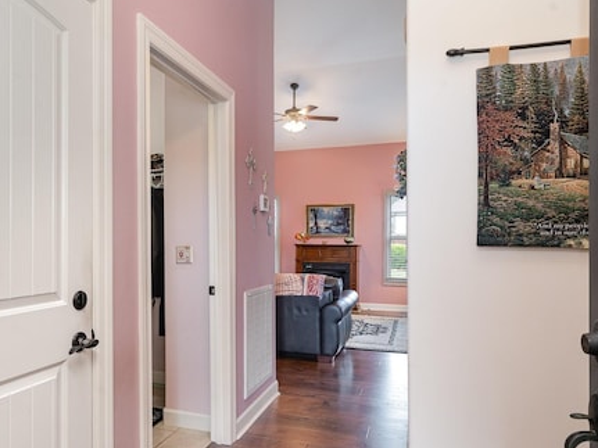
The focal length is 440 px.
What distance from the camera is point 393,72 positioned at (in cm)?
541

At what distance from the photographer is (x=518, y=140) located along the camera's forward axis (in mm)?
1604

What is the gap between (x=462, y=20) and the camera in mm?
1670

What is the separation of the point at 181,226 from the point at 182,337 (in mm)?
730

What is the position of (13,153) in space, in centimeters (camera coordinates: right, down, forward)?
(-82, -20, 120)

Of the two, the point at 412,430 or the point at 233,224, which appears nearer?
the point at 412,430

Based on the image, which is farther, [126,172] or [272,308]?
[272,308]

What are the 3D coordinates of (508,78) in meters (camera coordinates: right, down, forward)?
(0.71, -0.49, 1.61)

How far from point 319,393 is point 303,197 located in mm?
5389

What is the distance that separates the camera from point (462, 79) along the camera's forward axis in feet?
5.46

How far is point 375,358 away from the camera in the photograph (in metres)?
4.65

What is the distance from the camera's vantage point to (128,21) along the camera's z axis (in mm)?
1753

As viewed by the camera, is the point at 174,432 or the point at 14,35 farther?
the point at 174,432

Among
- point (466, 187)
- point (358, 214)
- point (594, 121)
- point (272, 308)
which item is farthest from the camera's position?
point (358, 214)

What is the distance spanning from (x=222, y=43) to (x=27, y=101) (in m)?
1.59

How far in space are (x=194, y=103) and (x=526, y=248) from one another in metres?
2.04

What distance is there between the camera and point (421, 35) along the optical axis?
1701 mm

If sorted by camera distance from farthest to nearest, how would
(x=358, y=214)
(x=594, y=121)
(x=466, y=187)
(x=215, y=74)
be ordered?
(x=358, y=214), (x=215, y=74), (x=466, y=187), (x=594, y=121)

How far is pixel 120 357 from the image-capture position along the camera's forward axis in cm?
163

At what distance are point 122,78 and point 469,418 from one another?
1.82 m

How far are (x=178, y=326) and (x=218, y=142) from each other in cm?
122

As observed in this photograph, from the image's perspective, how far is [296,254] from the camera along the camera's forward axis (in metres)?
8.20

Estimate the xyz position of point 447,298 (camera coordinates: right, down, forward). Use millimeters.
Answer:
(532, 275, 1648)
